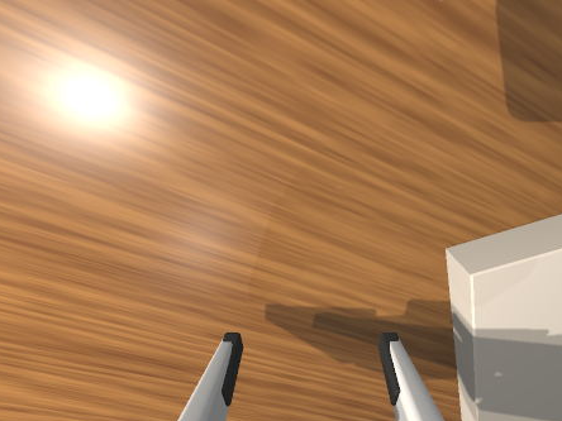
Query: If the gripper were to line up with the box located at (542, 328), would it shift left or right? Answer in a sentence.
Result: For the box, it's right.
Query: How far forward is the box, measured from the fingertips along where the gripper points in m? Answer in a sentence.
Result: It's 0.007m.
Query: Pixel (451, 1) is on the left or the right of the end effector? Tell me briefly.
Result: Right.
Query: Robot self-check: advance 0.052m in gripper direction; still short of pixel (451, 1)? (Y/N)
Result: N
